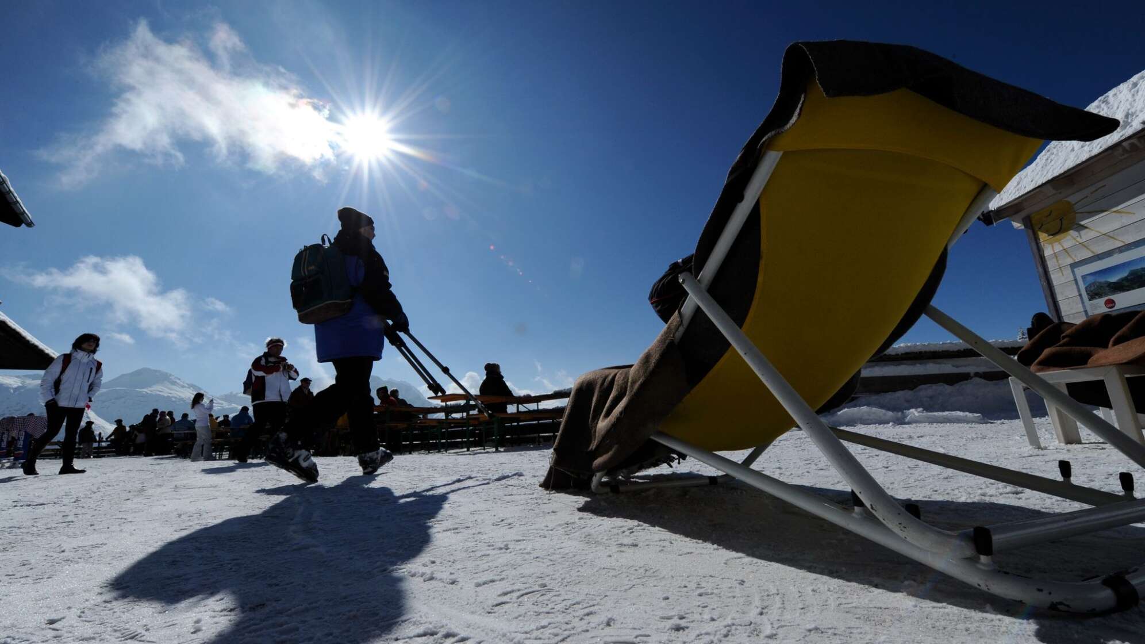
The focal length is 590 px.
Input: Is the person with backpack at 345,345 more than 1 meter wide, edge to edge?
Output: no
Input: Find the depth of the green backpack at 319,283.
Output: approximately 3.60 meters
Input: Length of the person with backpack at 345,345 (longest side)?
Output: approximately 1.74 meters
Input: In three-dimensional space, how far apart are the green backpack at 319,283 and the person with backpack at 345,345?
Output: approximately 0.41 meters
